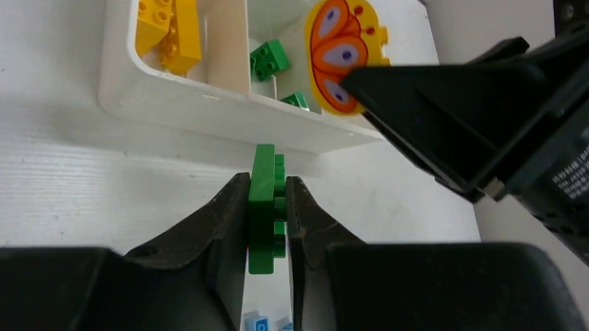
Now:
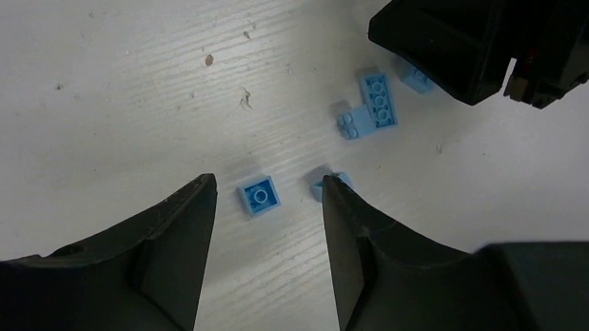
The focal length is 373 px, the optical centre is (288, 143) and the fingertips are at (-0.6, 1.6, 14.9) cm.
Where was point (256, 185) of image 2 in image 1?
[262, 320]
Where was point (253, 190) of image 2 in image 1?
[259, 323]
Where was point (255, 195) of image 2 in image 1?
[259, 327]
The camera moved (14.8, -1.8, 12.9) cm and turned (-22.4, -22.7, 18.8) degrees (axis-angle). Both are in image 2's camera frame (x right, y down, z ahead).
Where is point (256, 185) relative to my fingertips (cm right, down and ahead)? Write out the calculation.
Same point in image 1: (262, 320)
Lens distortion: small
Without the rotation = (262, 320) rotated by (22.4, 22.7, -18.8) degrees = (444, 144)
Disparity in x = 444 - 256 = 188 px
Pixels from centre = 444 - 288 = 156 px
Depth = (focal length * move right - pixels from centre * move ahead) / disparity = (373 * 14.8 - 156 * 12.9) / 188 = (5520.4 - 2012.4) / 188 = 3508 / 188 = 18.7 cm
Right of the camera = (x - centre x) * depth / focal length = (256 - 288) * 18.7 / 373 = -1.6 cm
Down from the camera = (y - centre y) * depth / focal length = (185 - 143) * 18.7 / 373 = 2.1 cm
Offset = (right, down, depth) - fingertips = (-1.6, 2.1, 18.7) - (-0.6, 1.6, 14.9) = (-1.0, 0.5, 3.8) cm
Between the fingers? no
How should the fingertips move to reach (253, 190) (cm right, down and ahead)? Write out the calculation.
Same point in image 1: (259, 323)
Lens distortion: small
Without the rotation = (259, 323) rotated by (22.4, 22.7, -18.8) degrees = (441, 148)
Disparity in x = 441 - 253 = 188 px
Pixels from centre = 441 - 288 = 153 px
Depth = (focal length * move right - pixels from centre * move ahead) / disparity = (373 * 14.8 - 153 * 12.9) / 188 = (5520.4 - 1973.7) / 188 = 3546.7 / 188 = 18.9 cm
Right of the camera = (x - centre x) * depth / focal length = (253 - 288) * 18.9 / 373 = -1.8 cm
Down from the camera = (y - centre y) * depth / focal length = (190 - 143) * 18.9 / 373 = 2.4 cm
Offset = (right, down, depth) - fingertips = (-1.8, 2.4, 18.9) - (-0.6, 1.6, 14.9) = (-1.2, 0.8, 4.0) cm
Between the fingers? no
